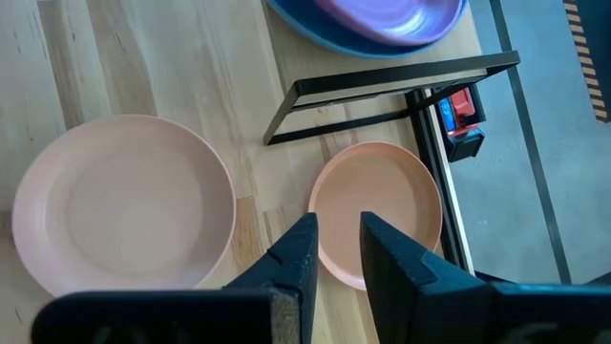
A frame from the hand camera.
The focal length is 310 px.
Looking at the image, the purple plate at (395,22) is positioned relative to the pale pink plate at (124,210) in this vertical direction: up.
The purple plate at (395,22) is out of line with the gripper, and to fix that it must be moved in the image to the left.
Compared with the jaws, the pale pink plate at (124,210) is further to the left in the image.
